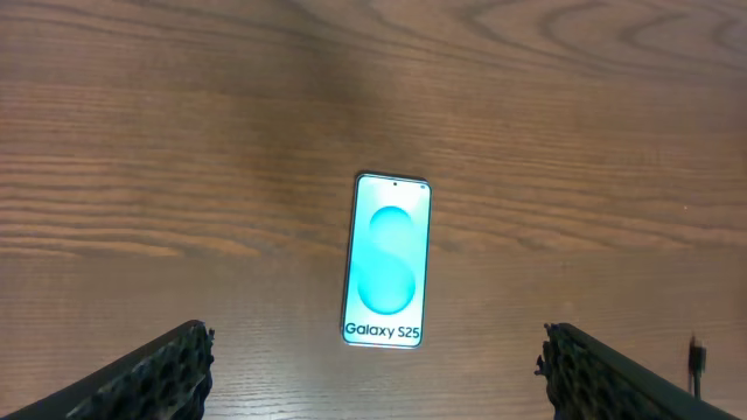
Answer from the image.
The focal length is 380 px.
The phone at column 388, row 250 sideways from the fingers: how far? Answer: With respect to the gripper tips, the lateral displacement of the phone at column 388, row 250 is 0.4 inches right.
Estimate how far from the lens the phone at column 388, row 250 is. Answer: The distance from the camera to the phone at column 388, row 250 is 13.0 inches.
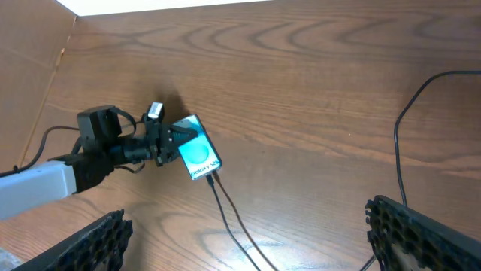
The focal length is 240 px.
The phone at column 201, row 158 sideways from the fingers: how far? Answer: With respect to the gripper tips, the lateral displacement of the phone at column 201, row 158 is 3.2 inches left.
Estimate how far from the lens the phone at column 201, row 158 is. Answer: The distance from the camera to the phone at column 201, row 158 is 20.7 inches.
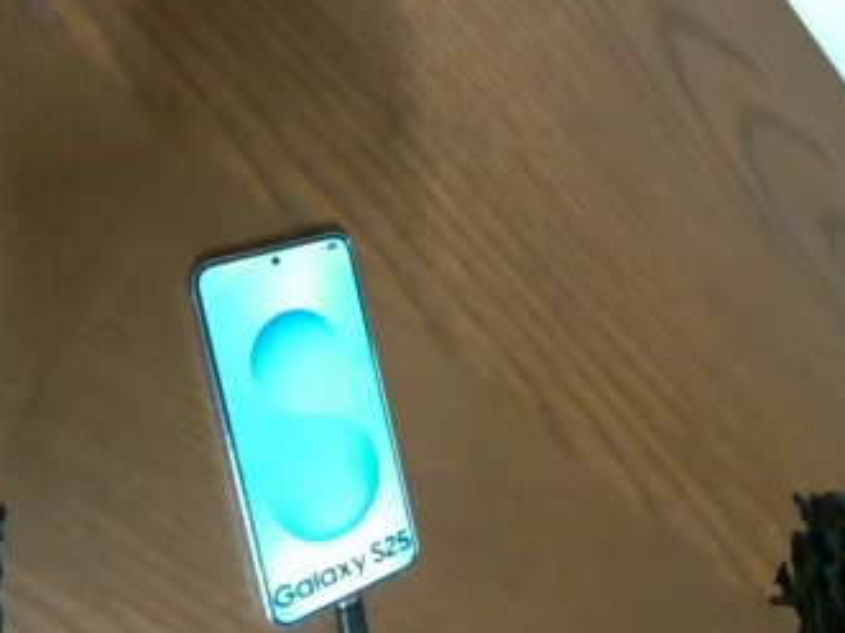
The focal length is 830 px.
The phone at column 315, row 460 sideways from the fingers: how far? Answer: With respect to the gripper tips, the lateral displacement of the phone at column 315, row 460 is 1.2 inches left.
Estimate how far from the lens the phone at column 315, row 460 is. Answer: The distance from the camera to the phone at column 315, row 460 is 13.2 inches.
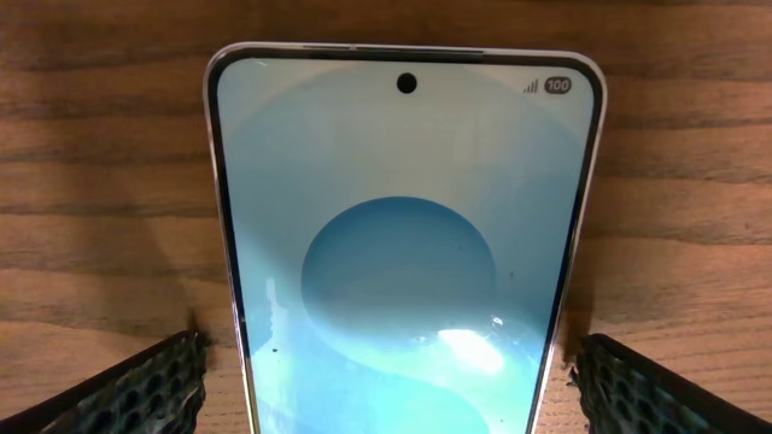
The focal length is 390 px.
Estimate how far from the lens the phone at column 403, row 154 is. Answer: The distance from the camera to the phone at column 403, row 154 is 2.9 inches.
